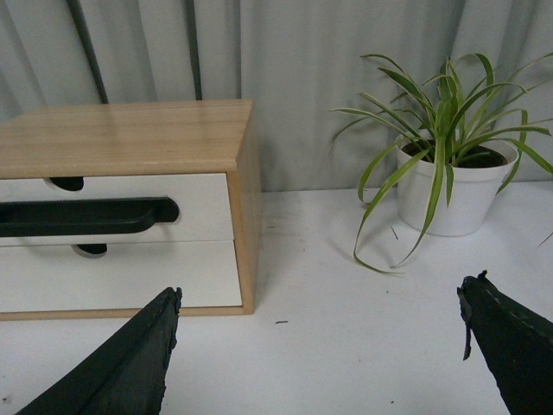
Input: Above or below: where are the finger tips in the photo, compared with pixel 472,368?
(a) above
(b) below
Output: (a) above
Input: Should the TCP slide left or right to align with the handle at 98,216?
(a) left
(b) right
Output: (a) left
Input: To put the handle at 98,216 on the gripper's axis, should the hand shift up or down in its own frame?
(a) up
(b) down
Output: (b) down
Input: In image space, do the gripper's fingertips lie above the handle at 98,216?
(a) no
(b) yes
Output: (a) no
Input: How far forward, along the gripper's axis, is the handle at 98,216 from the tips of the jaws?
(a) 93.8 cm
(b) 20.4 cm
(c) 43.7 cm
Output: (b) 20.4 cm
